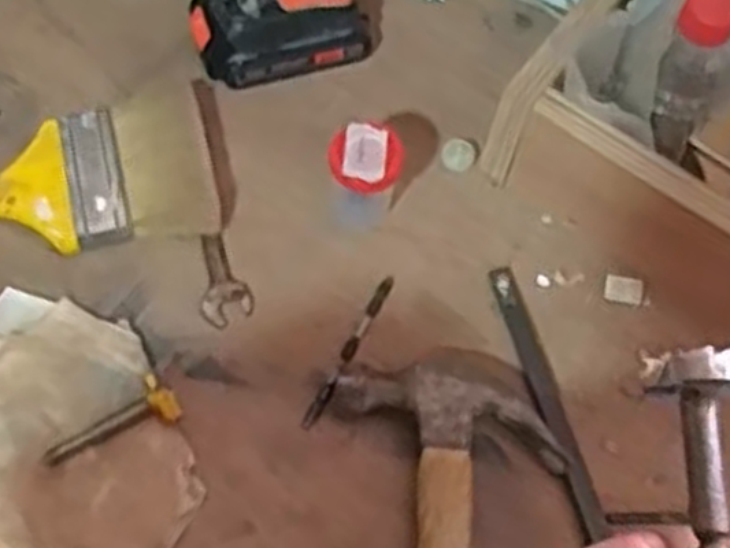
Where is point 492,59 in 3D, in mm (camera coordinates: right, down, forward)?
(90, -151, 765)

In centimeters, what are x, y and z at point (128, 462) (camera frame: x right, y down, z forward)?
(-13.1, 10.4, 61.4)

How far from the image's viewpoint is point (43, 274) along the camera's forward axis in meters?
0.669

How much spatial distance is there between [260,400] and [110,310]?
0.358 ft

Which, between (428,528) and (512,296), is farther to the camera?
(512,296)

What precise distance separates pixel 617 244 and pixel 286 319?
21.4 cm

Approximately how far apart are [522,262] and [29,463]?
0.316 m

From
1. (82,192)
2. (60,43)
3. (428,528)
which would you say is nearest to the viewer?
(428,528)

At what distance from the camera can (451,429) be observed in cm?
62.1

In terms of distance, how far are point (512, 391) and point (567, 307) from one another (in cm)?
8.4

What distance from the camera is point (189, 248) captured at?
2.222 ft

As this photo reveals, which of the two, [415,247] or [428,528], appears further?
[415,247]

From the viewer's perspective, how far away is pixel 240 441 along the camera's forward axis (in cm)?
63.0

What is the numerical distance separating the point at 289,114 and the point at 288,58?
0.123 ft

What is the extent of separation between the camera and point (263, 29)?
2.319 feet

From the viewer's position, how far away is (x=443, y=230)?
0.697 meters

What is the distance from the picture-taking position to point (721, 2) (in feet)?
1.895

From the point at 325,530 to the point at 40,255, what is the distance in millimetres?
241

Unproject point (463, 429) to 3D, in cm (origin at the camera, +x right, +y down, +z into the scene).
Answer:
(5.5, 8.7, 62.0)

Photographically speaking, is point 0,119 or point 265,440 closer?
point 265,440

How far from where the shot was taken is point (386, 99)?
2.470ft

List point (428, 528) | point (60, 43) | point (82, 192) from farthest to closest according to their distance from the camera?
1. point (60, 43)
2. point (82, 192)
3. point (428, 528)

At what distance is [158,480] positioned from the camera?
0.613 meters
